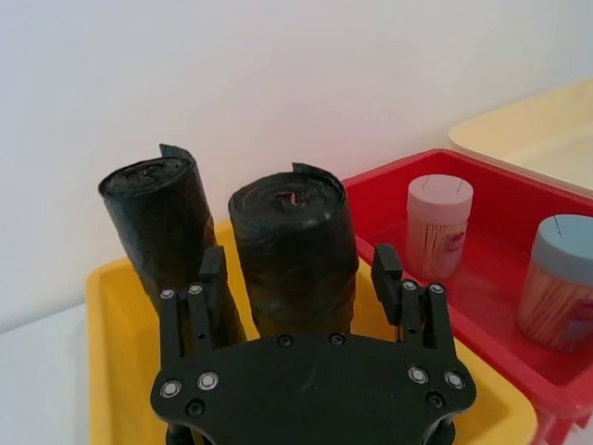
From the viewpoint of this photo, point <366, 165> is 45.7 cm away.
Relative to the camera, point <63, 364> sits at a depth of 31.4 cm.
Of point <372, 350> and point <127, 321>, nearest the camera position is point <372, 350>.
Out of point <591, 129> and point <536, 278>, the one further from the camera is point <591, 129>.
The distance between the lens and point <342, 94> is 39.8 cm.
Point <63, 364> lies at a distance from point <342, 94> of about 37.5 cm.
